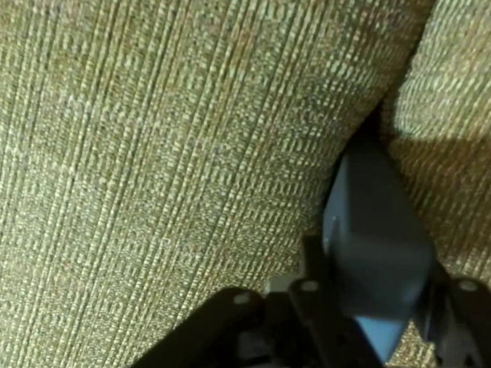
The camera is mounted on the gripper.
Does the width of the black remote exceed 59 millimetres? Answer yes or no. no
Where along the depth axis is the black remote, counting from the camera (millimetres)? approx. 137 millimetres
